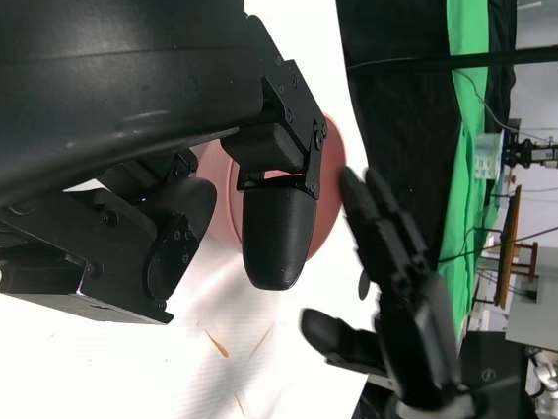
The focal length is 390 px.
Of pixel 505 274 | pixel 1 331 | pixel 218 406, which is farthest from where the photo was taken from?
pixel 505 274

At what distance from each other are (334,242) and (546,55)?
1.477ft

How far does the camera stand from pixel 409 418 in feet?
0.919

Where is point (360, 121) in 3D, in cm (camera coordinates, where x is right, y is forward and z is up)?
(17.8, 86.5, 19.2)

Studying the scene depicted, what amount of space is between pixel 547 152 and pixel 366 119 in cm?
73.0

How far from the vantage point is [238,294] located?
38.7 centimetres

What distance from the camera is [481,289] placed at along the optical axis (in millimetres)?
1633

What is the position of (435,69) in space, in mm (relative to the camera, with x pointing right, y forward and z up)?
(284, 718, 255)

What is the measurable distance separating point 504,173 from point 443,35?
38.82 inches

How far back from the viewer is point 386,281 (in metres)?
0.267

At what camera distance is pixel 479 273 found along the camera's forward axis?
1598 millimetres

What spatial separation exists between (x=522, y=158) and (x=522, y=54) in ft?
2.534

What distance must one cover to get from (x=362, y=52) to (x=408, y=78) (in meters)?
0.104

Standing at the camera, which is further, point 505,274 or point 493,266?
point 493,266

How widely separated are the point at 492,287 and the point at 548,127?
0.805m

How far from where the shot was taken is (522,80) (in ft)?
5.677

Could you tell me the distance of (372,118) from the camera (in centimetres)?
85.7

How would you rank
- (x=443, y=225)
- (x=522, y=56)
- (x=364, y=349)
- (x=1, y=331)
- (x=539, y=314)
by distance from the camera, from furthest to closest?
1. (x=539, y=314)
2. (x=443, y=225)
3. (x=522, y=56)
4. (x=364, y=349)
5. (x=1, y=331)

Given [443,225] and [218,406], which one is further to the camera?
[443,225]

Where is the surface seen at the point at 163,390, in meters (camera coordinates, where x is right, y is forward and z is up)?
(-0.094, 0.310, -0.147)

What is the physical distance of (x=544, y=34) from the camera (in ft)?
4.392

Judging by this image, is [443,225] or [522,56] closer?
[522,56]

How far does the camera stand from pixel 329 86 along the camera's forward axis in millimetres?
506
